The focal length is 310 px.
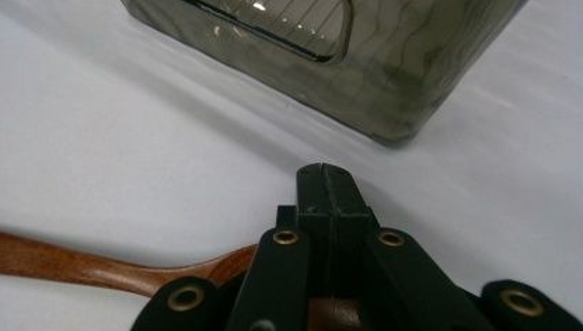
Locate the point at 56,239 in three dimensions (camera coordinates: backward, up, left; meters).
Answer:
(-0.110, -0.027, 0.086)

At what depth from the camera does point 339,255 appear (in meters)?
0.07

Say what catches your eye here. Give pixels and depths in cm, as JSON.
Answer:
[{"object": "spoon", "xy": [79, 265], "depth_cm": 9.7}]

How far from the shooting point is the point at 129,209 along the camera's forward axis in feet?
0.37

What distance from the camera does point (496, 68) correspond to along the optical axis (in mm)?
137

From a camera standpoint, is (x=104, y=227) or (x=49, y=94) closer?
(x=104, y=227)

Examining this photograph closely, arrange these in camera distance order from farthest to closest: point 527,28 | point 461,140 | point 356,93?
point 527,28 → point 461,140 → point 356,93

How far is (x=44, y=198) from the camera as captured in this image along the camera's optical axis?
11.5 cm

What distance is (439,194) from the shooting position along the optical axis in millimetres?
113

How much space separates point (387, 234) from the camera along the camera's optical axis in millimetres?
72

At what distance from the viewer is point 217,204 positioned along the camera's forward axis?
113 mm

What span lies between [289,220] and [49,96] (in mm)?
125

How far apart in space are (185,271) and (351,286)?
0.05 meters

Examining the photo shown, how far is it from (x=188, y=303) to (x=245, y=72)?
0.334 feet

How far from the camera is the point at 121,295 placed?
86 millimetres

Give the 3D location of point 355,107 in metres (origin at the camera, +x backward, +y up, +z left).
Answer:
(-0.110, 0.021, -0.023)

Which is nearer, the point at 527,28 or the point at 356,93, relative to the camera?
the point at 356,93
